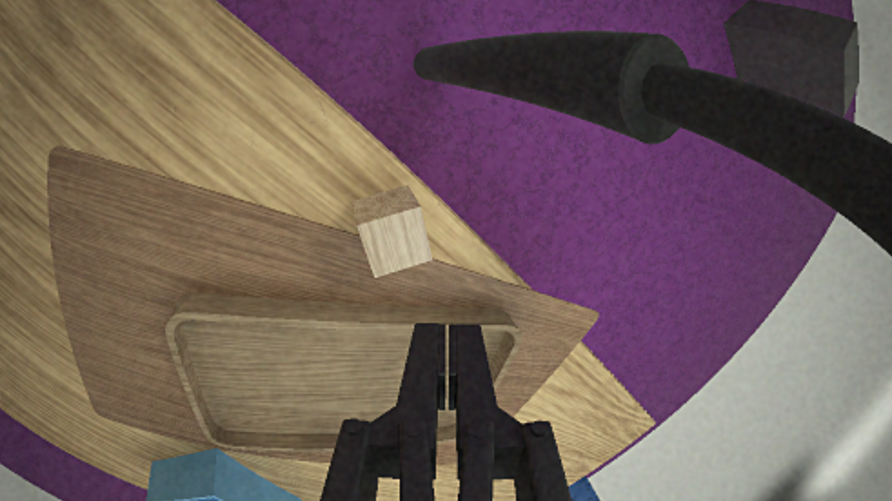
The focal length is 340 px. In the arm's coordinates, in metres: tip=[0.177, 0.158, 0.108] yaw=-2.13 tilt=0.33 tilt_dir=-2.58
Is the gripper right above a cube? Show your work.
Cube: pixel (393, 231)
Spot straight below the gripper: (404, 237)
Error right in the image ≈ -0.006 m
Error up in the image ≈ 0.004 m
Image right, in the arm's axes = (cos(yaw), sin(yaw)) = (cos(-2.13), sin(-2.13)) = (-0.531, -0.848)
Image up, in the arm's axes = (-sin(yaw), cos(yaw)) = (0.848, -0.531)
Move = error right · image right + error up · image up = -0.006 · (-0.531, -0.848) + 0.004 · (0.848, -0.531) = (0.007, 0.003) m
Target = tip + move = (0.177, 0.158) + (0.007, 0.003) = (0.184, 0.161) m
Length of the move = √(0.007² + 0.003²) = 0.008 m
Lined up (within 0.02 m)? 0.008 < 0.02, so yes
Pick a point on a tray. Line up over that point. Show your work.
Tray: pixel (307, 367)
Spot straight below the gripper: (404, 237)
Error right in the image ≈ -0.087 m
Error up in the image ≈ -0.128 m
Image right, in the arm's axes = (cos(yaw), sin(yaw)) = (cos(-2.13), sin(-2.13)) = (-0.531, -0.848)
Image up, in the arm's axes = (-sin(yaw), cos(yaw)) = (0.848, -0.531)
Move = error right · image right + error up · image up = -0.087 · (-0.531, -0.848) + (-0.128) · (0.848, -0.531) = (-0.062, 0.142) m
Target = tip + move = (0.177, 0.158) + (-0.062, 0.142) = (0.115, 0.300) m
Length of the move = √((-0.062)² + 0.142²) = 0.155 m
Lined up before moving (within 0.02 m)? 0.155 ≥ 0.02, so no
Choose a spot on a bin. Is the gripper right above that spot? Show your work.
Bin: pixel (227, 487)
Spot straight below the gripper: (404, 237)
Error right in the image ≈ -0.238 m
Error up in the image ≈ -0.273 m
Image right, in the arm's axes = (cos(yaw), sin(yaw)) = (cos(-2.13), sin(-2.13)) = (-0.531, -0.848)
Image up, in the arm's axes = (-sin(yaw), cos(yaw)) = (0.848, -0.531)
Move = error right · image right + error up · image up = -0.238 · (-0.531, -0.848) + (-0.273) · (0.848, -0.531) = (-0.105, 0.347) m
Target = tip + move = (0.177, 0.158) + (-0.105, 0.347) = (0.072, 0.505) m
Length of the move = √((-0.105)² + 0.347²) = 0.363 m
Lined up (within 0.02 m)? 0.363 ≥ 0.02, so no
